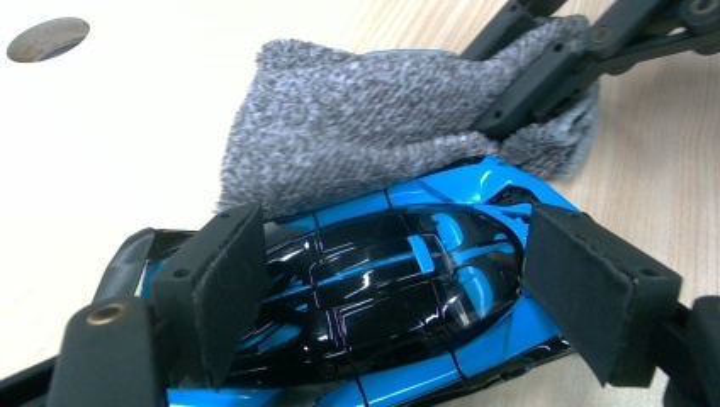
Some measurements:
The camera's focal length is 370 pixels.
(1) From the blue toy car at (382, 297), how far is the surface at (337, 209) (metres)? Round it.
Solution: 0.04 metres.
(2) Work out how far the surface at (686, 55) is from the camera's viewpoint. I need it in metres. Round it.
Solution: 0.19 metres.
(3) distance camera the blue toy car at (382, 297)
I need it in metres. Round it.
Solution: 0.09 metres.
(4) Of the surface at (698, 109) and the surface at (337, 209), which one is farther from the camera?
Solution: The surface at (698, 109).
